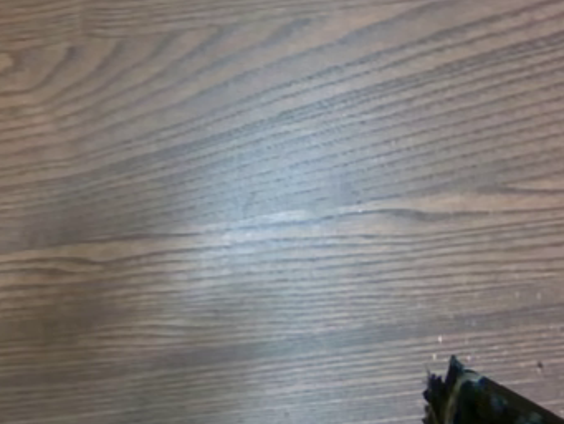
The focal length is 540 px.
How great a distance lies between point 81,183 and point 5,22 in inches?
4.42

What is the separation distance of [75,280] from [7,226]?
0.172ft

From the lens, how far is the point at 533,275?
0.35m

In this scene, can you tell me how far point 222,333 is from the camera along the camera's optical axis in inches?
12.38

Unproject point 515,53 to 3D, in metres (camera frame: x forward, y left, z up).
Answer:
(0.360, -0.141, 0.098)

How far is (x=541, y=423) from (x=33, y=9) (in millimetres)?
334

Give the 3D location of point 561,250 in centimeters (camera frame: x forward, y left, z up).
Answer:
(35.4, -16.3, -2.3)

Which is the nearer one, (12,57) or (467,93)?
(12,57)

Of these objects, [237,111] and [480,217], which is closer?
[237,111]

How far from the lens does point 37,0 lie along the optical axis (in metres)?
0.31

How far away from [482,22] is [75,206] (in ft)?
0.90

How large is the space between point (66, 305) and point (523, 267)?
0.27 m

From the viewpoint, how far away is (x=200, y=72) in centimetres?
32.4

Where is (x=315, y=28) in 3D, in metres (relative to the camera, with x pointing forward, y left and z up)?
(0.339, -0.019, 0.113)

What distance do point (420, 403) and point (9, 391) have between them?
239 millimetres

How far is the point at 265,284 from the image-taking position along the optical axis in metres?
0.32

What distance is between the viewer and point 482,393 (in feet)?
0.30

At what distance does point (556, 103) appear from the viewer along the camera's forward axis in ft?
1.19

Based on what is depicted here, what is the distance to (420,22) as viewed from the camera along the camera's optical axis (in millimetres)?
351

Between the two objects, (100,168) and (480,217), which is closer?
(100,168)

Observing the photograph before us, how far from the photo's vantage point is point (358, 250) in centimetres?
33.2
